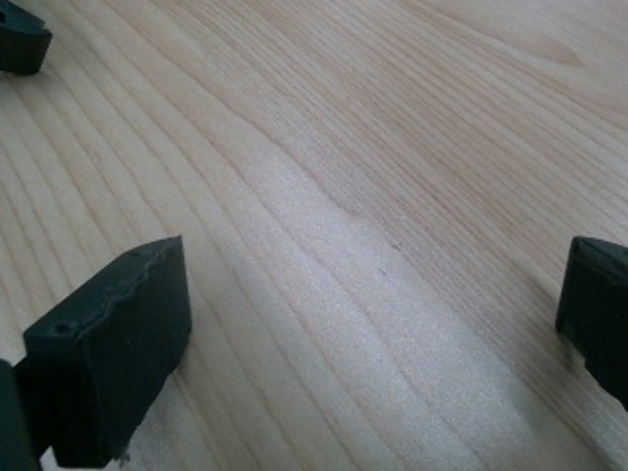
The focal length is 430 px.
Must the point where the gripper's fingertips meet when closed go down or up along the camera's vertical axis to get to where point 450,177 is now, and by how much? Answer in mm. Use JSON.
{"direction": "up", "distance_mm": 22}

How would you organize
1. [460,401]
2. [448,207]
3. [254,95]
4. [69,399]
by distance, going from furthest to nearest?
[254,95] → [448,207] → [460,401] → [69,399]

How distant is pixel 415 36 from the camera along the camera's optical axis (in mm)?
140

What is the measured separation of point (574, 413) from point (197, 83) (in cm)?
13.3

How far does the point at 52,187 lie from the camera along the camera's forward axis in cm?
11.9

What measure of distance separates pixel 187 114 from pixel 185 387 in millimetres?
78

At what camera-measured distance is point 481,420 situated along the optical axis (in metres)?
0.086

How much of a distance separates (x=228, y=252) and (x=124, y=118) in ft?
0.186

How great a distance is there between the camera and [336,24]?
0.473 feet

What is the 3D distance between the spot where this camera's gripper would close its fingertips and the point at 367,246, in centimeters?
0.7

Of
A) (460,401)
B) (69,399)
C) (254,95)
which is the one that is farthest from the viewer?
(254,95)

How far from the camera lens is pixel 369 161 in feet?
0.386

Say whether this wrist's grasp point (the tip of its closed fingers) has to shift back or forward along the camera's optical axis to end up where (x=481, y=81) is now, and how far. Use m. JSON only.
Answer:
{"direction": "forward", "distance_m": 0.018}

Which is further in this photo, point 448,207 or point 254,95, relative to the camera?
point 254,95

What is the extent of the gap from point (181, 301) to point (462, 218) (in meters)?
0.070

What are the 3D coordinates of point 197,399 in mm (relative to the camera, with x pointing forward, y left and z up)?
(91, 24, -35)

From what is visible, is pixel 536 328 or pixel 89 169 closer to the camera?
pixel 536 328

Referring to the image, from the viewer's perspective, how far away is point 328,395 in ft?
0.296

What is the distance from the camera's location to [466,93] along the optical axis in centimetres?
12.8

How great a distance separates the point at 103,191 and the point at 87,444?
73mm

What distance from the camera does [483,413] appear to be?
8.7 centimetres

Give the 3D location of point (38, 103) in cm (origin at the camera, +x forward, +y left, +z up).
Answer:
(13.4, 8.4, 4.0)

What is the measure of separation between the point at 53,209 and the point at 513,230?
120 mm

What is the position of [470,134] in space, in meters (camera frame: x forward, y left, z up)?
(0.120, -0.045, 0.029)

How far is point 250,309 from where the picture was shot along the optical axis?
10.0 cm

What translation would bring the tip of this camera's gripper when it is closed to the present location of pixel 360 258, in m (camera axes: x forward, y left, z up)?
(-0.007, 0.004, 0.001)

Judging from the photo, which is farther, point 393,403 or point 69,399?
point 393,403
